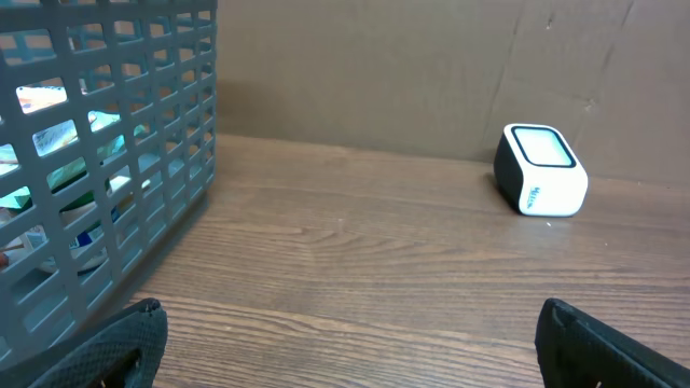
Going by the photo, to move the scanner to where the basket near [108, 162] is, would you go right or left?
left
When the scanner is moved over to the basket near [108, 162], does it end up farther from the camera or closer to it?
closer
